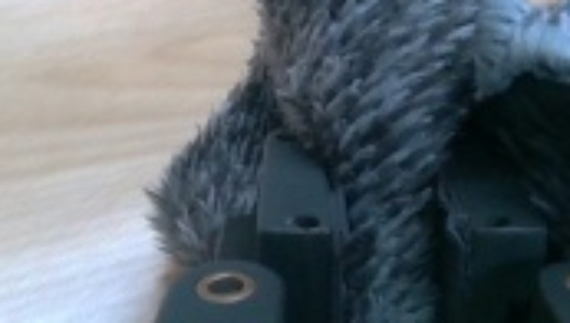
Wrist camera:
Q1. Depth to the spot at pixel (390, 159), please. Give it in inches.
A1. 3.8

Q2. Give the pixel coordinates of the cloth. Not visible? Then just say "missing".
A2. (403, 44)

